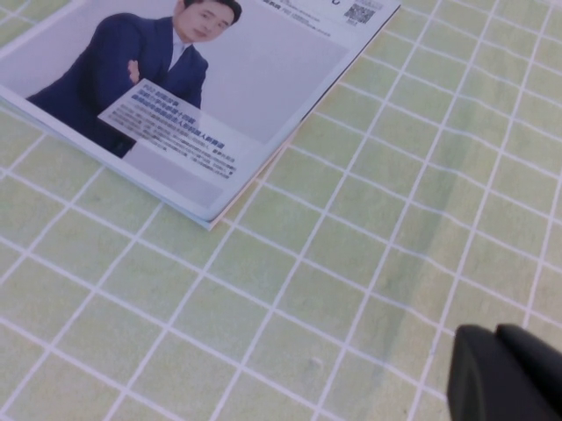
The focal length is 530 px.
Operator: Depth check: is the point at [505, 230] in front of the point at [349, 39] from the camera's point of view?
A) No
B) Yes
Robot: B) Yes
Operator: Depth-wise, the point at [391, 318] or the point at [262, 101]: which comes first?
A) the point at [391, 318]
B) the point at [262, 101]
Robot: A) the point at [391, 318]
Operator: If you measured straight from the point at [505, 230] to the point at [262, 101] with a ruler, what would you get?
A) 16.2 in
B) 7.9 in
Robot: B) 7.9 in
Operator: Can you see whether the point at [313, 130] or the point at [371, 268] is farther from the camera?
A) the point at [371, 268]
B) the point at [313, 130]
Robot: B) the point at [313, 130]
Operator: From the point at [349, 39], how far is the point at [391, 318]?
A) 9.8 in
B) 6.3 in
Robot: A) 9.8 in
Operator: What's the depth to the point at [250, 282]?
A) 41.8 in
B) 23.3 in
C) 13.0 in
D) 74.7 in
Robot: C) 13.0 in
